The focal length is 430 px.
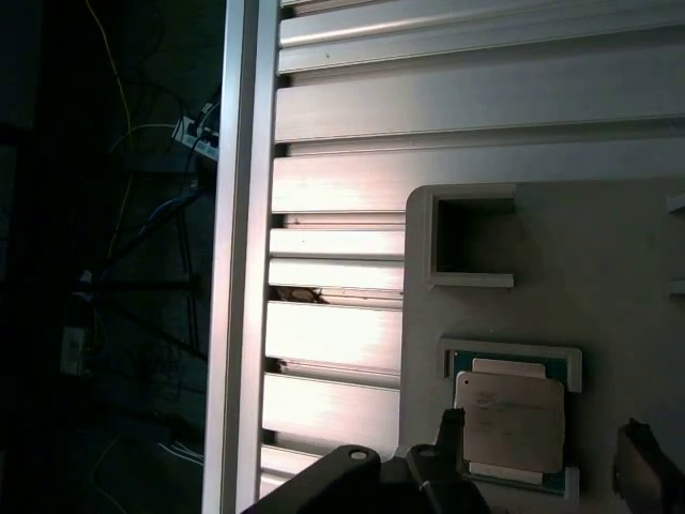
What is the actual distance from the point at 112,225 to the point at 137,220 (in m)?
0.086

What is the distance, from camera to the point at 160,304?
1320 millimetres

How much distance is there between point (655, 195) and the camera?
193mm

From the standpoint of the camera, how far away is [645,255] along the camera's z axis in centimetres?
19.2

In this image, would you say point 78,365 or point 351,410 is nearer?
point 351,410

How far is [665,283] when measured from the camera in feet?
0.624

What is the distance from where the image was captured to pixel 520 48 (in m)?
0.215

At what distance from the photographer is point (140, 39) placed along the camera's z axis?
4.462ft

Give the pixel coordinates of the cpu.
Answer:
[511, 421]

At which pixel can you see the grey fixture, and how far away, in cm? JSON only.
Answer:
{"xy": [599, 269], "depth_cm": 19.8}

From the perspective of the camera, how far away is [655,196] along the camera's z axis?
0.193 m

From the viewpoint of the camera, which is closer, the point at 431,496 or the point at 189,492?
the point at 431,496

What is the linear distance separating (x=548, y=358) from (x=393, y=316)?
80mm

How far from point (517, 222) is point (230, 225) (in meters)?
0.169

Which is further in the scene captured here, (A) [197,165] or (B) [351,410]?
(A) [197,165]

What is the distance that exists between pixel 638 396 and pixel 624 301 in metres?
0.044

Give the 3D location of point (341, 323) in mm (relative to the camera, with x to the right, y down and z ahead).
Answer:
(0, 35, 243)

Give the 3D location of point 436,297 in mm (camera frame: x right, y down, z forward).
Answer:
(47, 17, 212)

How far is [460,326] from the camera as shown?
0.681 feet
